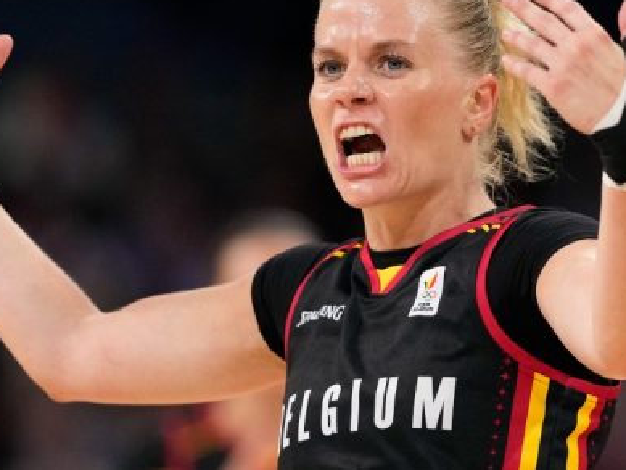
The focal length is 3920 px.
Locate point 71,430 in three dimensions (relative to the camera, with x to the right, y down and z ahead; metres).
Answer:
(-1.15, 0.93, 18.73)

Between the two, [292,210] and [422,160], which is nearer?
[422,160]

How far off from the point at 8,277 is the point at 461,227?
1.29m

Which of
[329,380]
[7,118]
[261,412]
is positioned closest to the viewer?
[329,380]

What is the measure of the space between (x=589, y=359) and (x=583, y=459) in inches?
28.4

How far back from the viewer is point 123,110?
21.2m

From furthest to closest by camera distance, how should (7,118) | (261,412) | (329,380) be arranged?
(7,118), (261,412), (329,380)

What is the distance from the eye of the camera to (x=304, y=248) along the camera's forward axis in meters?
7.75

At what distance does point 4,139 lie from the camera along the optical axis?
20167 mm

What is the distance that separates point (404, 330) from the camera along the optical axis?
22.0 ft

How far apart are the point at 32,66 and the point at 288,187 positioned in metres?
1.50

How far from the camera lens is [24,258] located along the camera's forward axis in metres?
8.01

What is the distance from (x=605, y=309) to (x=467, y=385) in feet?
2.62

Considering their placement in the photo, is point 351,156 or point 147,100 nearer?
point 351,156

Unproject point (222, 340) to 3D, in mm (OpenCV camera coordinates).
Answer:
(-179, 209, 7771)

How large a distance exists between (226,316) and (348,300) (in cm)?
76

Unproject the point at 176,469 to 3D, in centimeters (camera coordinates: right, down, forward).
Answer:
(-46, 79, 1326)

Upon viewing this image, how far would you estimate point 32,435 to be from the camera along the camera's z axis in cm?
1856

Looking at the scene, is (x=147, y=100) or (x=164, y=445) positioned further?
(x=147, y=100)

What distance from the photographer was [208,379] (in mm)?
7806

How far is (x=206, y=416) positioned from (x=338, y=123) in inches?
260

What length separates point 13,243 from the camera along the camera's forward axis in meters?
8.02

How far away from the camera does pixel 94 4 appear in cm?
2243
